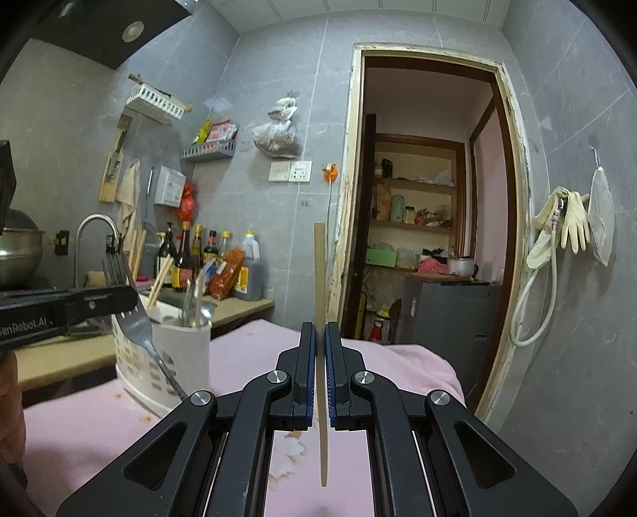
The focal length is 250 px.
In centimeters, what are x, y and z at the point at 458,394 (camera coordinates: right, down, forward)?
(23.1, 20.9, 30.7)

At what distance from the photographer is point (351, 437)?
240 millimetres

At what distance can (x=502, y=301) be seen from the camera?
0.782 meters

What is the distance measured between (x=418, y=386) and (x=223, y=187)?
3.396 feet

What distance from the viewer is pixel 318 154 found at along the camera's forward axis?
87.9 cm

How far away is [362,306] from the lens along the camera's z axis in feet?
6.293

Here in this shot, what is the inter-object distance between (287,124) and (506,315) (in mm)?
1139

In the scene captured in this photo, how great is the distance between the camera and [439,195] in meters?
1.974

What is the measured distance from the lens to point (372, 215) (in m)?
2.087

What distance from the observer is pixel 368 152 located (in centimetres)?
173.6

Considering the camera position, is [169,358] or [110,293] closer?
[110,293]

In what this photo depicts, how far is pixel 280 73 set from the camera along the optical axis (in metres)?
0.917

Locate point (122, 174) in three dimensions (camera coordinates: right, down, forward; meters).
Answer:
(-0.746, -0.352, 0.674)

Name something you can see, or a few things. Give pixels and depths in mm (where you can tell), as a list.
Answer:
- fork [137,324]: 136 mm
- single wooden chopstick [319,278]

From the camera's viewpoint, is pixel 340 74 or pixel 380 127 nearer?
pixel 340 74

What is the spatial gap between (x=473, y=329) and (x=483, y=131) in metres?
1.432

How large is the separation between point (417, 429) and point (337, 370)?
37 millimetres

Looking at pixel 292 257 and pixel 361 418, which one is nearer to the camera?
pixel 361 418
